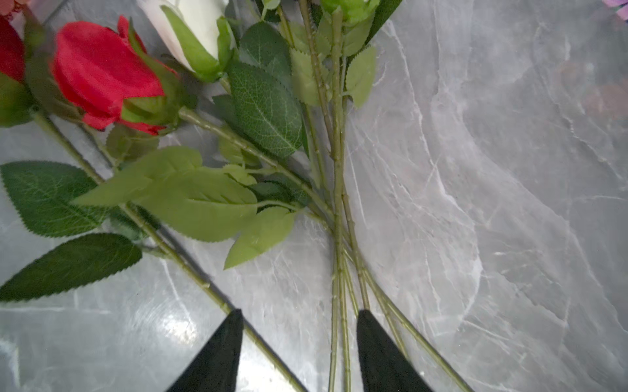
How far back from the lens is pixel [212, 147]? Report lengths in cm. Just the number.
16.8

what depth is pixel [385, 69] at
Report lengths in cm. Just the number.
19.5

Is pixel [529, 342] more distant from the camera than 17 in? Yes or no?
no

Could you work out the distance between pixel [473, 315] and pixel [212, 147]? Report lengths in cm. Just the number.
25.4

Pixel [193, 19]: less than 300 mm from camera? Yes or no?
yes

